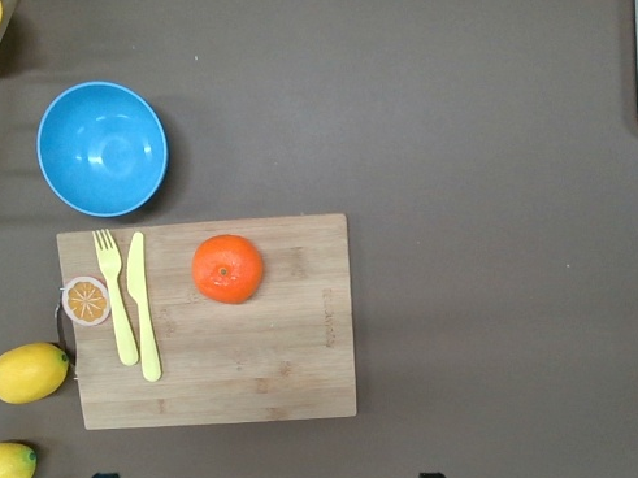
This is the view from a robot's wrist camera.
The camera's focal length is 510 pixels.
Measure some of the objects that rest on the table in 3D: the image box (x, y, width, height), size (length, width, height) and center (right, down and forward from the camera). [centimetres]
1. blue bowl: [38, 82, 130, 135]; [13.0, 12.9, 5.1]; [-22.7, -9.4, 55.0] cm

